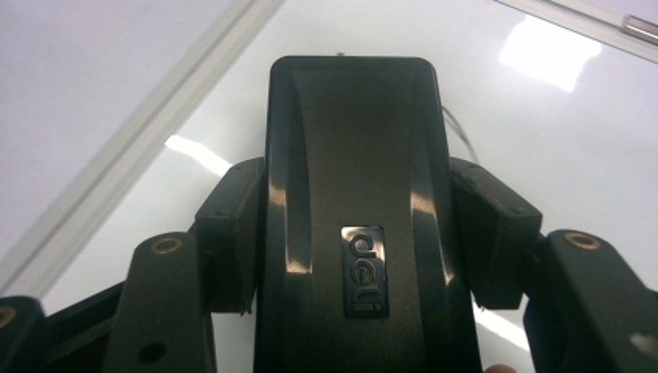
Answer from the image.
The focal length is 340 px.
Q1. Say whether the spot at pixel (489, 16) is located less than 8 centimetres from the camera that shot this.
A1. No.

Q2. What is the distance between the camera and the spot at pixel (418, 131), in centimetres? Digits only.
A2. 9

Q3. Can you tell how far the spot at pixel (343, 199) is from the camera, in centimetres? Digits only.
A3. 8

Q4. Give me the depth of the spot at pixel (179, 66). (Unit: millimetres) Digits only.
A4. 145

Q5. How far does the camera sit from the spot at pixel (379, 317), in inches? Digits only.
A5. 3

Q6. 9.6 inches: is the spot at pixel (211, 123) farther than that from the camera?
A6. No.

